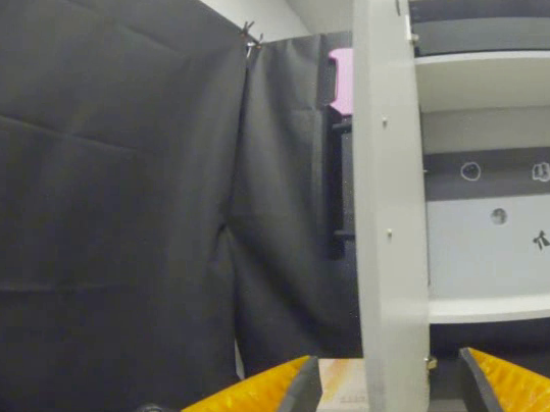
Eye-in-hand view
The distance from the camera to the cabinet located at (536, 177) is 21.6in.
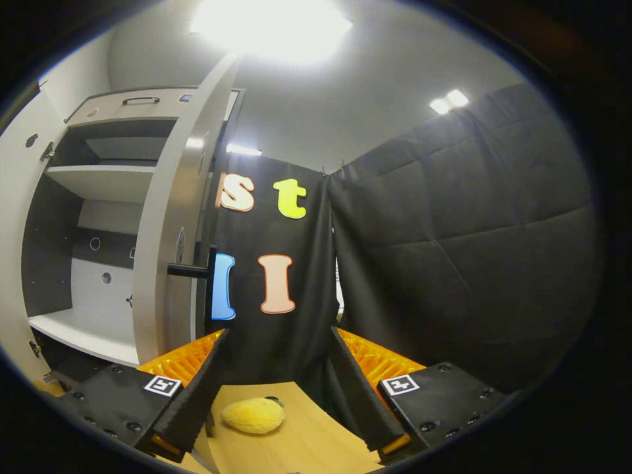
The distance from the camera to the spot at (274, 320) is 32.8in.
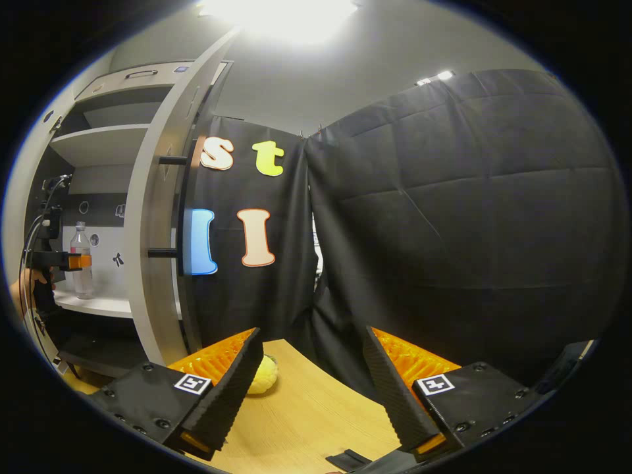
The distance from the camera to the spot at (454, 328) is 20.0in.
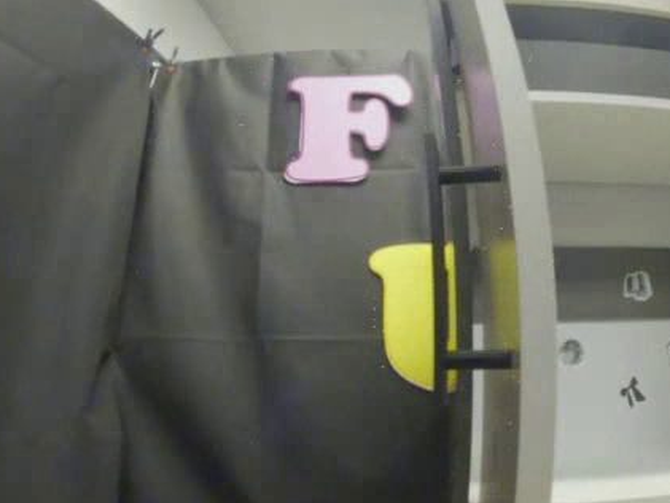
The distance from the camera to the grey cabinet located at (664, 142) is 22.4in.
